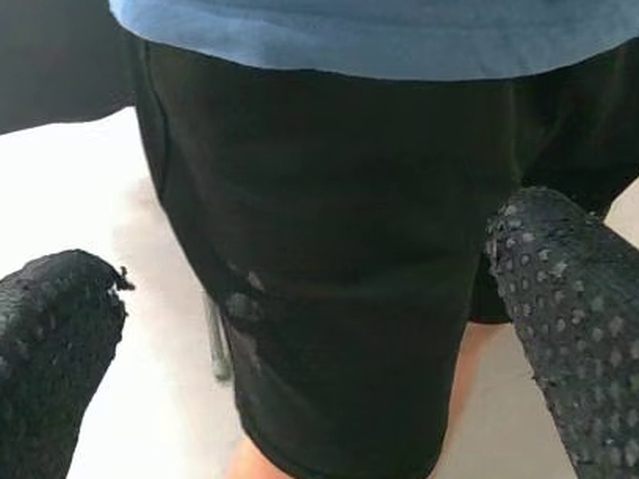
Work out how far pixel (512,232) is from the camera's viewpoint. ~9.9 centimeters
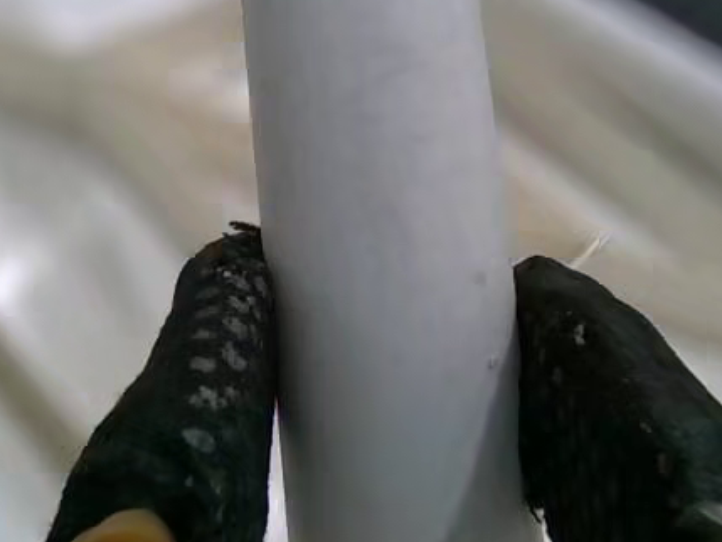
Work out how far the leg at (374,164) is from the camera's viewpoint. ~7.7 centimeters
